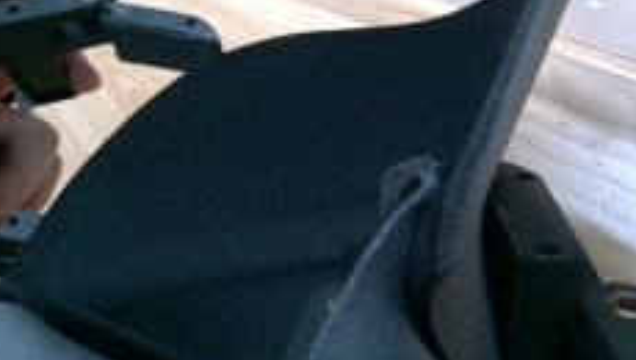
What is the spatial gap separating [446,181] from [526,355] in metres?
0.025

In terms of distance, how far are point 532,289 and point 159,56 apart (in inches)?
6.60

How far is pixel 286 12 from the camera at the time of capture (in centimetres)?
37.3

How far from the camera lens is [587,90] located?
0.729ft

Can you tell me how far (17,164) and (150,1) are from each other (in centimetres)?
27.8

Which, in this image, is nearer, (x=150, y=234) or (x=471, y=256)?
(x=471, y=256)

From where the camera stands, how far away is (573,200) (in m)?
0.203

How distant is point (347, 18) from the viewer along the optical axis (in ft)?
1.102

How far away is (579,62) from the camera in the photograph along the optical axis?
23.1cm

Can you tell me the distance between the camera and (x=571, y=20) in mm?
227

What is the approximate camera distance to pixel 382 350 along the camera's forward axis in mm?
63

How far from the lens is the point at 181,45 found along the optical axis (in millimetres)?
206

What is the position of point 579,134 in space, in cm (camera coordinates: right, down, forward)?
(9.8, -1.7, 21.4)

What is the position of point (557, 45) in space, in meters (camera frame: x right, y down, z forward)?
(0.100, -0.057, 0.242)

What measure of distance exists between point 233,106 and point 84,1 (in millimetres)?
56

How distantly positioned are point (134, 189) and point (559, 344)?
0.543 feet

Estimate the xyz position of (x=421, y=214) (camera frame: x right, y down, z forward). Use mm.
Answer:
(14, 4, 77)

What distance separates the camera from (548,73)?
0.237 m

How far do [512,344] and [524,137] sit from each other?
0.166 metres
